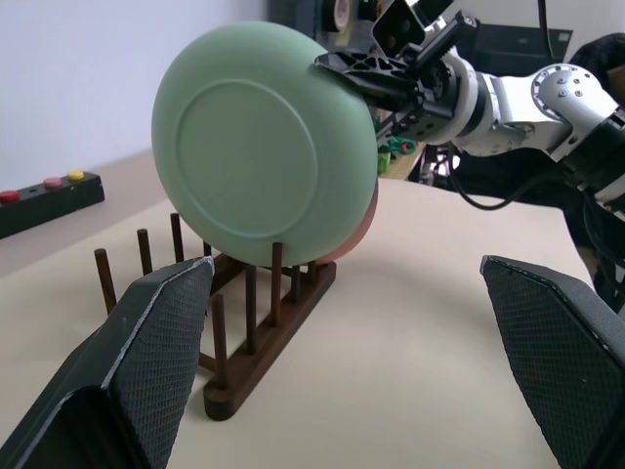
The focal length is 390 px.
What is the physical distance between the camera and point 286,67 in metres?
0.235

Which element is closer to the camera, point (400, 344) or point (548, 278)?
point (548, 278)

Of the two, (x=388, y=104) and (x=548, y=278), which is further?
(x=388, y=104)

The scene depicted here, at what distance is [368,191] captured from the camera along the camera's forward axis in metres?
0.266

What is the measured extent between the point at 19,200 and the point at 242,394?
0.394 metres

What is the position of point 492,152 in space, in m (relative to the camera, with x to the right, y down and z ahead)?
(0.155, -0.073, 0.327)

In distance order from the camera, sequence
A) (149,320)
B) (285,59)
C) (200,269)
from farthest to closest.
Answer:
(285,59) > (200,269) > (149,320)

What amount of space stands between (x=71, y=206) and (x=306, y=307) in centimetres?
37.8

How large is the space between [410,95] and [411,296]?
0.610ft

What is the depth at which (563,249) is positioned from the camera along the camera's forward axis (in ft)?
1.521

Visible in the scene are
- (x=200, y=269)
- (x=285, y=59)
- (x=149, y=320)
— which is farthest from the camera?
(x=285, y=59)

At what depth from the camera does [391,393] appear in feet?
0.875

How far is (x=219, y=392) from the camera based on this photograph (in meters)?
0.244

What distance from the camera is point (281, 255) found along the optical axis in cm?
29.7

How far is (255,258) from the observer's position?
31.2cm

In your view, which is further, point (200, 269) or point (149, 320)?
point (200, 269)

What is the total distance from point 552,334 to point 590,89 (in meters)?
0.318

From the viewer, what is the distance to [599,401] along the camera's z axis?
0.062 metres

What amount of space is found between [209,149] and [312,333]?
165 millimetres

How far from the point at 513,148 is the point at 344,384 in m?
0.235

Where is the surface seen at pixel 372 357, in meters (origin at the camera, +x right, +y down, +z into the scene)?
(0.047, 0.092, 0.298)

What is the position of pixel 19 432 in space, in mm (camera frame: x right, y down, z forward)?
(-41, 27, 53)

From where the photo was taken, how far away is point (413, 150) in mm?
857
